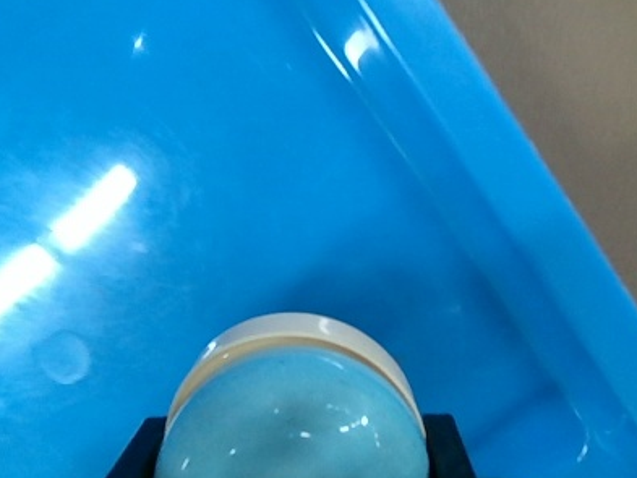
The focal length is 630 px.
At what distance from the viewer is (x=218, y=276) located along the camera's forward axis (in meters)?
0.174

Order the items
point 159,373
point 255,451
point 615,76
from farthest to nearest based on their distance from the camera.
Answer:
point 159,373
point 615,76
point 255,451

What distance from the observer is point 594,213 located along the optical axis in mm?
164

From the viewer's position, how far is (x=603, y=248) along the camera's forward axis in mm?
166

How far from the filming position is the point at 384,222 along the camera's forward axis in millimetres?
165

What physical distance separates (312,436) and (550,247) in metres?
0.065

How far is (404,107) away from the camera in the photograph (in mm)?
150

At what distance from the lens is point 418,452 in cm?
12.5

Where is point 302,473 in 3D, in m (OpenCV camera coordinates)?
(-0.003, 0.043, 0.116)

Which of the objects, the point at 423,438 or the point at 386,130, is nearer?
the point at 423,438

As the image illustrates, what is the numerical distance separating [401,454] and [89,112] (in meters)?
0.117

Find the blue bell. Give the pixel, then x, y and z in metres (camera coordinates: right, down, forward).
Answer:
(289,444), at (-0.005, 0.038, 0.117)

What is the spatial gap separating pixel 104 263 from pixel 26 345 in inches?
1.39

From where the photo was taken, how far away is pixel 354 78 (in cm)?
15.8

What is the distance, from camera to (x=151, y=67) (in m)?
0.163

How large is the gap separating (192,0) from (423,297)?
0.098 m

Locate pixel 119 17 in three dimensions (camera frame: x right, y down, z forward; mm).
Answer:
(-52, -58, 161)

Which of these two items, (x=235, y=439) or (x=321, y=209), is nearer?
(x=235, y=439)
